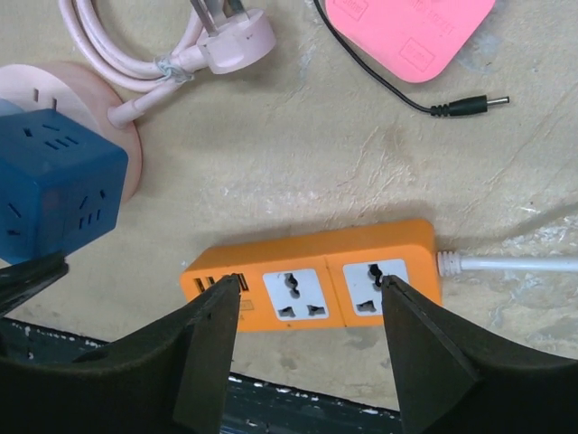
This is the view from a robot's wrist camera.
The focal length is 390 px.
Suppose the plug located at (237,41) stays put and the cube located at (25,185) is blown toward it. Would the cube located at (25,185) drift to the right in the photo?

yes

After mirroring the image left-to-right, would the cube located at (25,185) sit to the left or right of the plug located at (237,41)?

right

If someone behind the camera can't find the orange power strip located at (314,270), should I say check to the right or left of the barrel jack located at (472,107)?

left

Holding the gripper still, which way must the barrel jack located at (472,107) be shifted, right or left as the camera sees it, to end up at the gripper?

left

